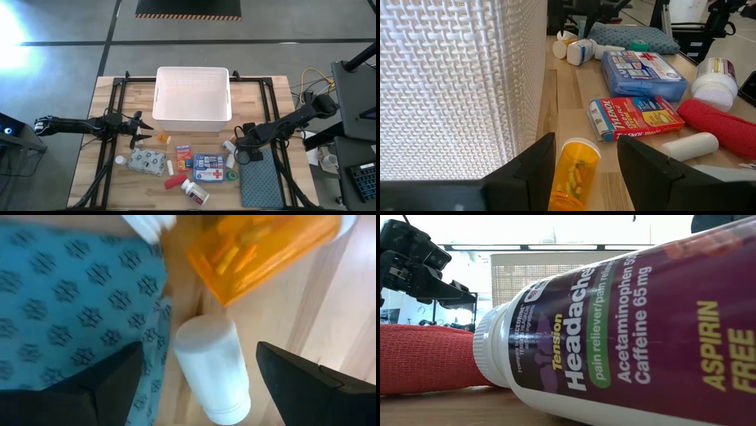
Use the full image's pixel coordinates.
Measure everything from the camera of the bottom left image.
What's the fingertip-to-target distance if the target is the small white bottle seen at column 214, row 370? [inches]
0.5 inches.
